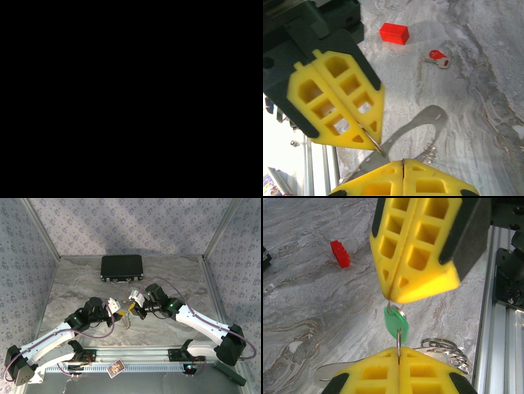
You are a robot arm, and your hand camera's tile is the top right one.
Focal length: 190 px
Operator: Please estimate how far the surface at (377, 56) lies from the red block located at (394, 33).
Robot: Approximately 62 millimeters.
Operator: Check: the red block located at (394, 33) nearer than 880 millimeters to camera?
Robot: yes
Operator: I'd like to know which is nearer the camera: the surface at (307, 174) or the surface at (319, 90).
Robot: That's the surface at (319, 90).
